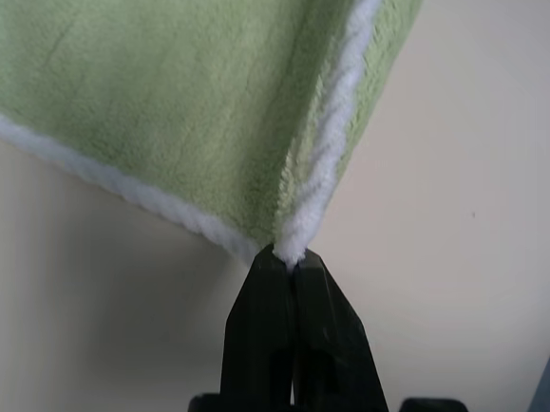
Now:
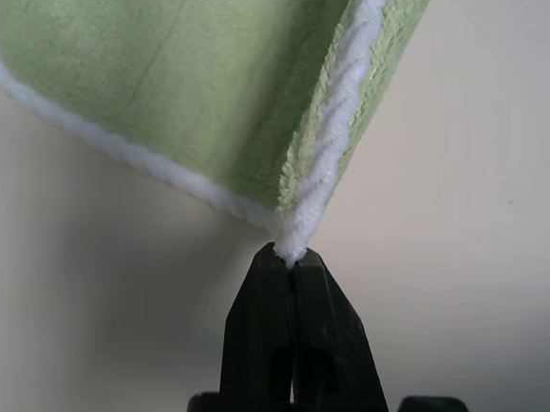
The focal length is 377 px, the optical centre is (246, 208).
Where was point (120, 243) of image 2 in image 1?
[71, 243]
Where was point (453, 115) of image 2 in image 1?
[406, 123]
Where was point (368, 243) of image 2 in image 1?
[322, 248]
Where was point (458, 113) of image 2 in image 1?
[410, 122]
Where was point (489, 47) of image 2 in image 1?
[439, 60]
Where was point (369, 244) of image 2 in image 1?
[323, 249]
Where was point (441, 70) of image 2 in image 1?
[393, 80]
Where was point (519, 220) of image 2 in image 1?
[472, 228]
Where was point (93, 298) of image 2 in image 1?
[43, 298]
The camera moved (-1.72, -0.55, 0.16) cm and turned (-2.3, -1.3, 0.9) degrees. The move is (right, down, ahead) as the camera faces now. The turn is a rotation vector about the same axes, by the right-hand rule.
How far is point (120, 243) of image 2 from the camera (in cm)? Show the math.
Same point in image 1: (71, 243)
Lens distortion: small
With the camera's turn undone = (71, 243) rotated by (2.3, 1.3, -0.9) degrees = (82, 230)
Parallax in x = 82 − 120 = -38 px
Pixels from centre = 82 − 246 = -164 px
Depth = (focal length × move right − pixels from centre × move ahead) ÷ parallax = (377 × (-1.72) − (-164) × 0.16) ÷ (-38) = (-648.44 − (-26.24)) ÷ (-38) = -622.2 ÷ (-38) = 16.4 cm
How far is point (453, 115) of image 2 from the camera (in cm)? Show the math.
Same point in image 1: (406, 123)
Lens distortion: small
With the camera's turn undone = (406, 123) rotated by (2.3, 1.3, -0.9) degrees = (416, 103)
Parallax in x = 416 − 453 = -37 px
Pixels from centre = 416 − 246 = 170 px
Depth = (focal length × move right − pixels from centre × move ahead) ÷ parallax = (377 × (-1.72) − 170 × 0.16) ÷ (-37) = (-648.44 − 27.2) ÷ (-37) = -675.64 ÷ (-37) = 18.3 cm
